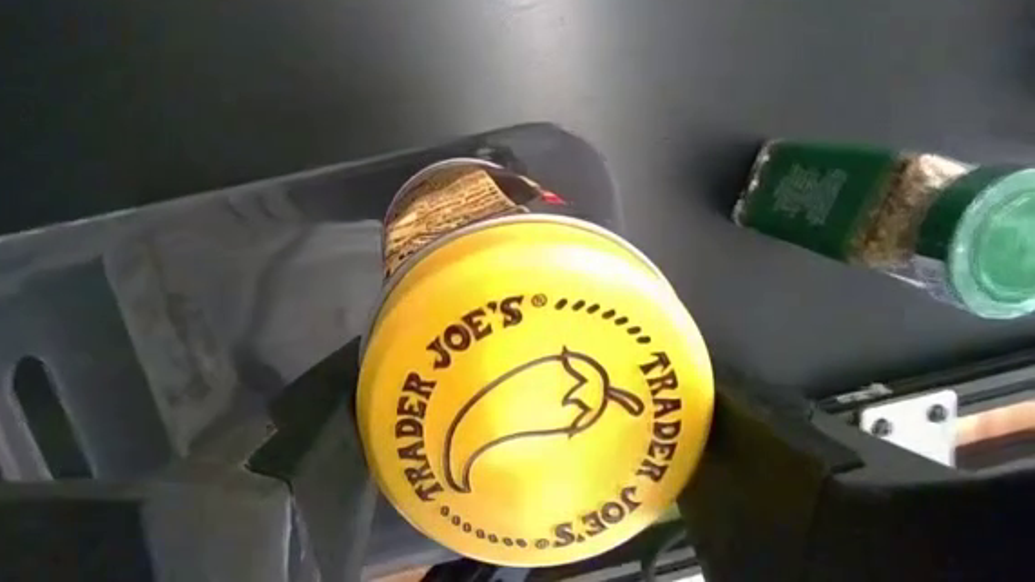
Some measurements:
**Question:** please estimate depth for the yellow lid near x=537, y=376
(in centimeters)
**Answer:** I'd estimate 7.5 cm.

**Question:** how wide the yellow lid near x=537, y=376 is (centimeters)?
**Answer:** That'd be about 4.6 cm.

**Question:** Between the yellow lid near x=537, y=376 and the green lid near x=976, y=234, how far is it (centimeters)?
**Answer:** About 16.7 cm, straight-line.

